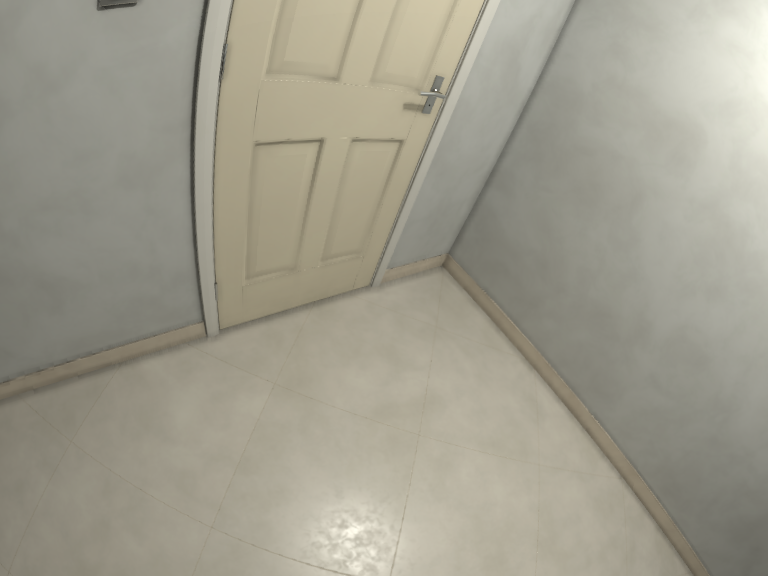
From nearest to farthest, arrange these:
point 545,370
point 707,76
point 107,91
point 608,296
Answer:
point 107,91 < point 707,76 < point 608,296 < point 545,370

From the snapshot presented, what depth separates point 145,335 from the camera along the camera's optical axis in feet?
3.617

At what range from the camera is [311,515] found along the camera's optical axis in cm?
97.5

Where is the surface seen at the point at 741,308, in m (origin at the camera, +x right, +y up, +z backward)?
(1.382, -0.079, -0.853)

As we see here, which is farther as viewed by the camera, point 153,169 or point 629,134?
point 629,134

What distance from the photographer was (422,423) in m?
1.349

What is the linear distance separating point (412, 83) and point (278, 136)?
0.478 metres

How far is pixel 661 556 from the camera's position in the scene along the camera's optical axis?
3.432ft

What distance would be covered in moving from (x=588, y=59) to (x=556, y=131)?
37.7 centimetres

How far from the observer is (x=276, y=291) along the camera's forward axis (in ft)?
4.588

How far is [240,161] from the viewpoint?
2.900 feet

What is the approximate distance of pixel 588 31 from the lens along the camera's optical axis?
3.415ft

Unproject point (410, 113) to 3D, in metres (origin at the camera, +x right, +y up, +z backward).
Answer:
(0.091, 0.602, -1.108)

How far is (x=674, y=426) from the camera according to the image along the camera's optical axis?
3.743 feet

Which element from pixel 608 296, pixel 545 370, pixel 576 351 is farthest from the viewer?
pixel 545 370

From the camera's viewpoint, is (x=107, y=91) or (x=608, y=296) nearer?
(x=107, y=91)

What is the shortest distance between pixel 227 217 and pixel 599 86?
1525mm

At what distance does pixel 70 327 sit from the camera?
84.2 cm

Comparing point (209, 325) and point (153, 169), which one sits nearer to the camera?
point (153, 169)

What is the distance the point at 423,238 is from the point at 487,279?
435 mm

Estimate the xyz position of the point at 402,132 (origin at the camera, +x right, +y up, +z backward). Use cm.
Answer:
(6.5, 54.9, -115.7)

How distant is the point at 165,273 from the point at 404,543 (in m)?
1.207

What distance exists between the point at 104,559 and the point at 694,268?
2.321 m
